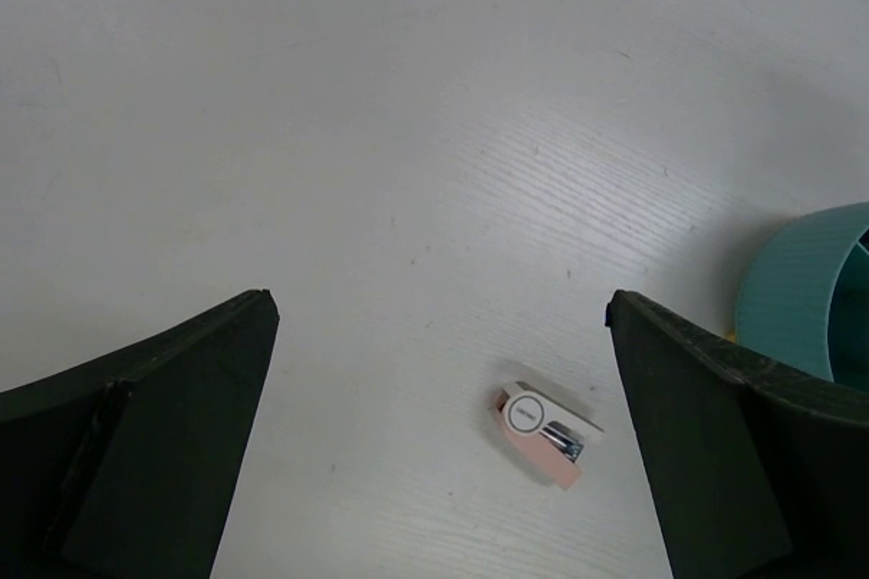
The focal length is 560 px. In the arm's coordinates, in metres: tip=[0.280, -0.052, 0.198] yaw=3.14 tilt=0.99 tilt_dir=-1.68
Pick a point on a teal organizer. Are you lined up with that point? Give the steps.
Teal organizer: at (828, 299)
Where the gripper would land, going straight down: (404, 297)
Offset right in the image ≈ 0.208 m
Offset up in the image ≈ -0.003 m
Image right, in the arm's axes = (cos(yaw), sin(yaw)) = (cos(3.14), sin(3.14)) = (-1.000, 0.002)
Image up, in the arm's axes = (-sin(yaw), cos(yaw)) = (-0.002, -1.000)
Move = offset right × image right + offset up × image up = 0.208 × (-1.000, 0.002) + (-0.003) × (-0.002, -1.000) = (-0.208, 0.003) m
Target = tip + move = (0.280, -0.052) + (-0.208, 0.003) = (0.072, -0.049) m
Distance to move = √((-0.208)² + 0.003²) = 0.208 m
Lined up (within 0.02 m)? 0.208 ≥ 0.02, so no
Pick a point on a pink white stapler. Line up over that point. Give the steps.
Pink white stapler: at (547, 431)
Where the gripper would land, going straight down: (404, 297)
Offset right in the image ≈ 0.082 m
Offset up in the image ≈ -0.078 m
Image right, in the arm's axes = (cos(yaw), sin(yaw)) = (cos(3.14), sin(3.14)) = (-1.000, 0.002)
Image up, in the arm's axes = (-sin(yaw), cos(yaw)) = (-0.002, -1.000)
Move = offset right × image right + offset up × image up = 0.082 × (-1.000, 0.002) + (-0.078) × (-0.002, -1.000) = (-0.082, 0.078) m
Target = tip + move = (0.280, -0.052) + (-0.082, 0.078) = (0.198, 0.026) m
Distance to move = √((-0.082)² + 0.078²) = 0.113 m
Lined up to begin with (within 0.02 m)? 0.113 ≥ 0.02, so no
